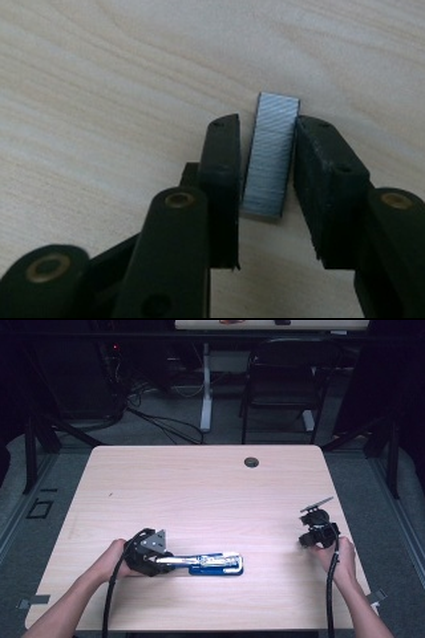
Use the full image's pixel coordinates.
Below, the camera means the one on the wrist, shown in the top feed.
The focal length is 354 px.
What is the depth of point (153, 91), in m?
0.11
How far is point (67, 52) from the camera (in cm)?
11.3
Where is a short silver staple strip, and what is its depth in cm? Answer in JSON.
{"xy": [271, 148], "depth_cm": 9.2}
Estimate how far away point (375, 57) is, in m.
0.12
